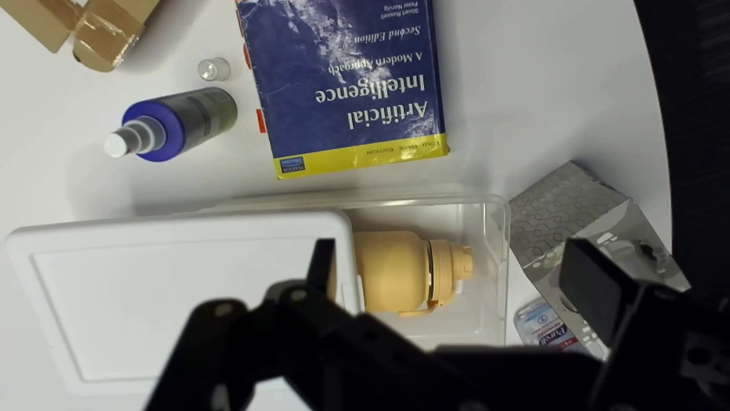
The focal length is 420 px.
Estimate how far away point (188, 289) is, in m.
0.395
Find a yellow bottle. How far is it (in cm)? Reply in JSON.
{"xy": [393, 270], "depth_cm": 45.6}
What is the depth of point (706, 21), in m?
1.119
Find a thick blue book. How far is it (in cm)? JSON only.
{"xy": [348, 85], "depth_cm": 40.9}
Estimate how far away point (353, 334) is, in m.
0.092
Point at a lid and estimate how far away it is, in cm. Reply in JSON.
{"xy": [143, 303], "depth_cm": 40.2}
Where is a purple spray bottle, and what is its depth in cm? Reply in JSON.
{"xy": [182, 122], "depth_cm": 33.7}
